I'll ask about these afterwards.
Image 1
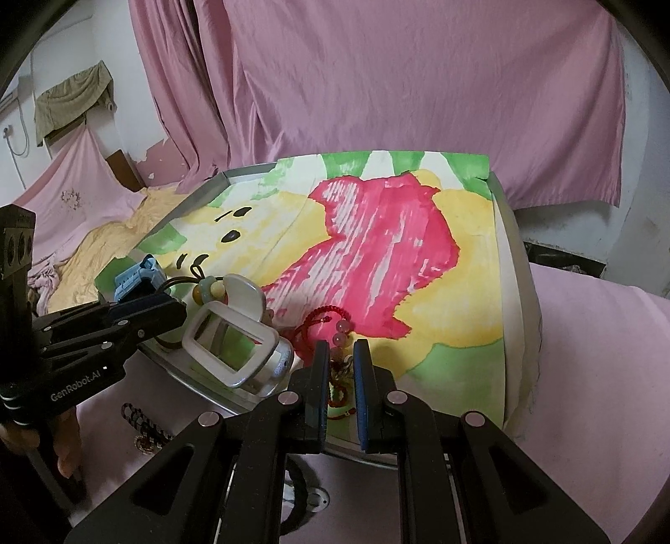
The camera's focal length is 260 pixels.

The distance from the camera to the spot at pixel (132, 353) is 4.2 inches.
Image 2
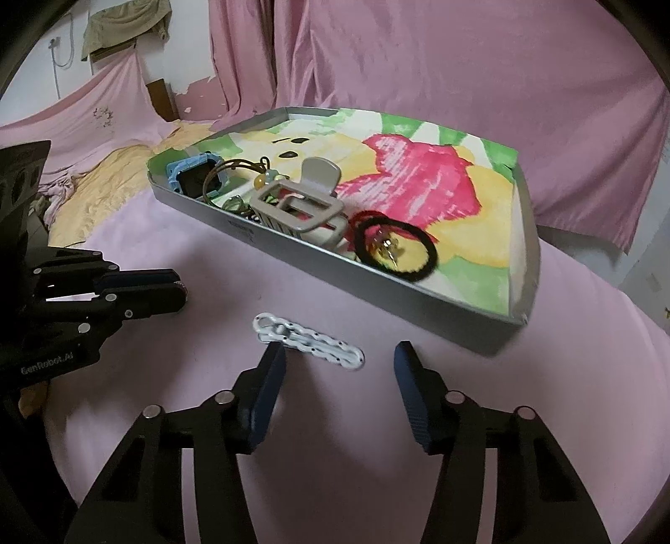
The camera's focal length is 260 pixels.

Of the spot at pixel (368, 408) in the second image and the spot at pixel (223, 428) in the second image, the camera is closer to the spot at pixel (223, 428) in the second image.
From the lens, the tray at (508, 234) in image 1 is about 5.9 inches away.
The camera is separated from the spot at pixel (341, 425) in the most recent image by 4.1 inches.
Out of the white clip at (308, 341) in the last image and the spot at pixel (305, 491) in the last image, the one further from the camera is the white clip at (308, 341) in the last image.
